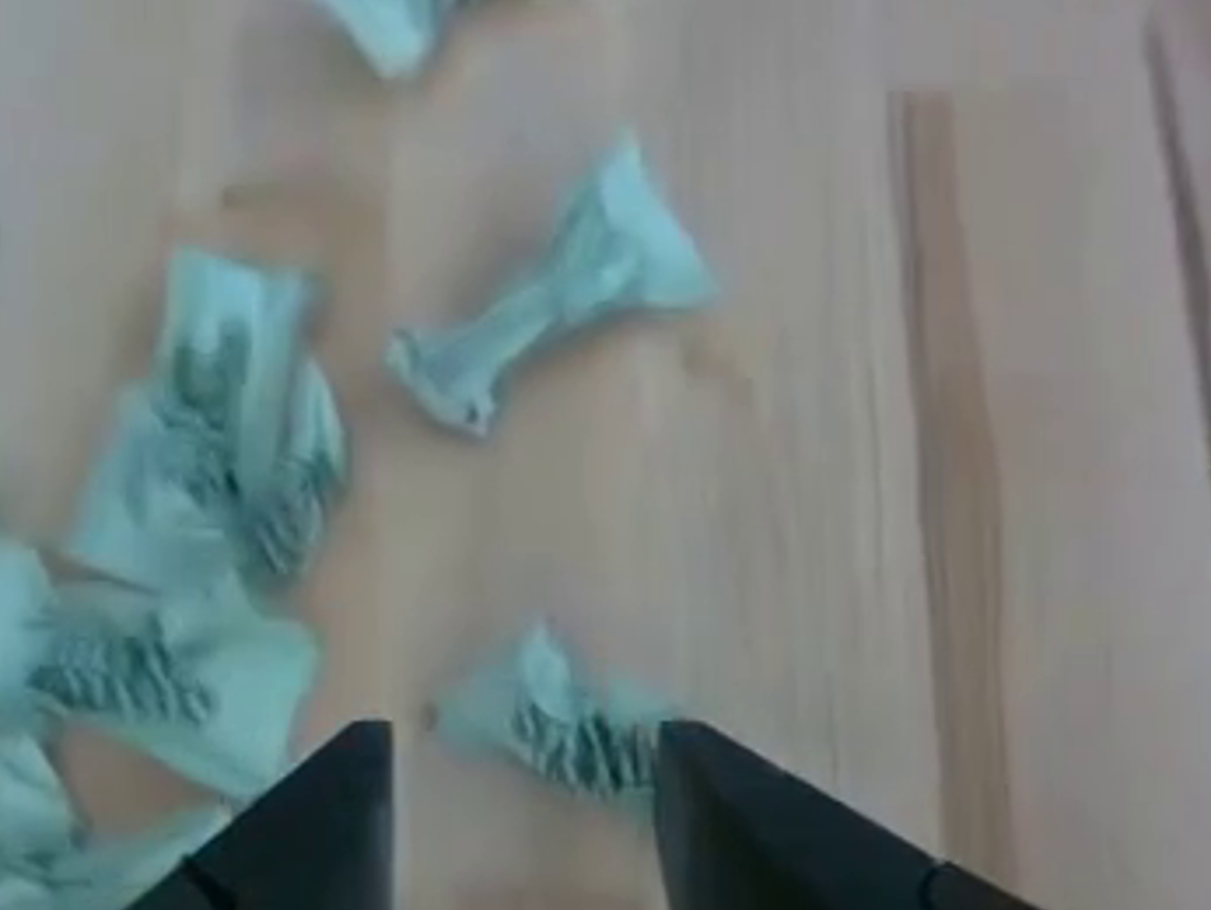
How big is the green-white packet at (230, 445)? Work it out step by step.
True span: about 5.9 cm
Opposite edges: (175, 589), (296, 275)
Span in pixels = sqrt((296 - 175)^2 + (589 - 275)^2) = 337 px
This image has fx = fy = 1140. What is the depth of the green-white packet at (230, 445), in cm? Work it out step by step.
Depth = focal length * true span / span in pixels = 1140 * 5.9 / 337 = 20.0 cm
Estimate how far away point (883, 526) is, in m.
0.180
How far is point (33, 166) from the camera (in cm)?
22.0
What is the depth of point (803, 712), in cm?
17.5
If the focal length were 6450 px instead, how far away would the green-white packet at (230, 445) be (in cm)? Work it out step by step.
Depth = focal length * true span / span in pixels = 6450 * 5.9 / 337 = 112.9 cm
